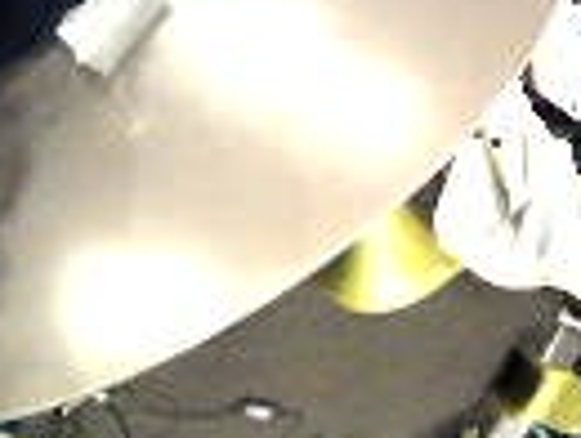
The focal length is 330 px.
depth check: pixel x=203, y=154 vs pixel x=520, y=319, which is farther
pixel x=520, y=319
Quick one: pixel x=569, y=185 nearer the lens than pixel x=364, y=355? Return a boolean.
True
How far does the camera sit from pixel x=328, y=37, in m? No need to be exact.
0.13
what depth is pixel x=212, y=113 at
I need it in m. No need to be exact.
0.12
Could you estimate how far pixel x=270, y=15 is from the camera, in m? No need to be exact.
0.12
